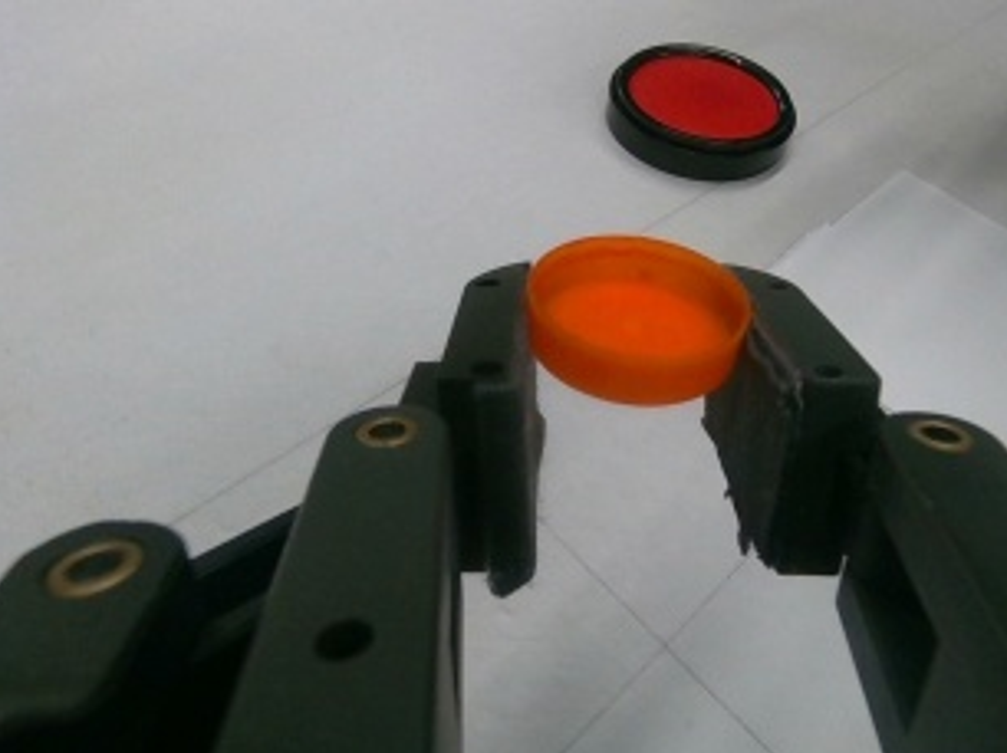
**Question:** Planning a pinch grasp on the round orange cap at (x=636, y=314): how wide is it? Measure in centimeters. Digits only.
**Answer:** 3.2

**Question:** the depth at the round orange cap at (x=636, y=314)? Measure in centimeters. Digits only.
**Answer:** 11.1

